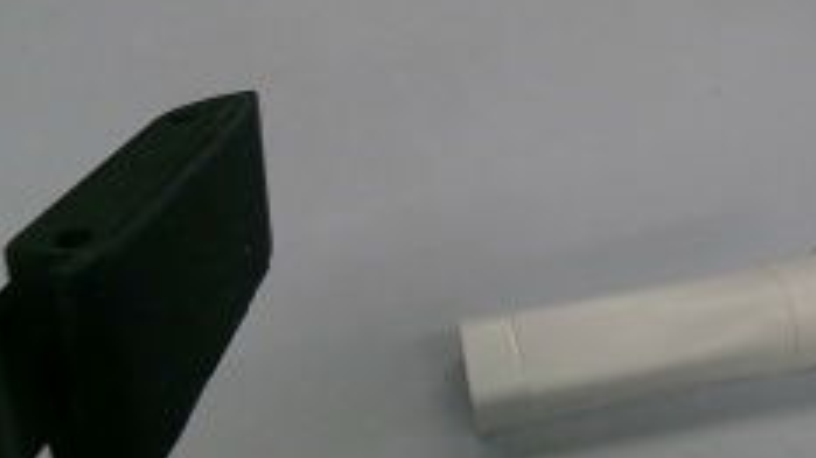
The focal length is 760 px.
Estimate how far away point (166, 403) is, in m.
0.076
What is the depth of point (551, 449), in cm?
16.6
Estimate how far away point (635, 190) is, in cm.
21.1
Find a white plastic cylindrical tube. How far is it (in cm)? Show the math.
Pixel: (765, 319)
Endpoints: (656, 289), (676, 389)
Size in the image = √((676 - 656)² + (389 - 289)²) = 102 px
Real size ≈ 2.1 cm
Distance from the camera = focal length × real size / size in the image = 760 × 2.1 / 102 = 15.6 cm
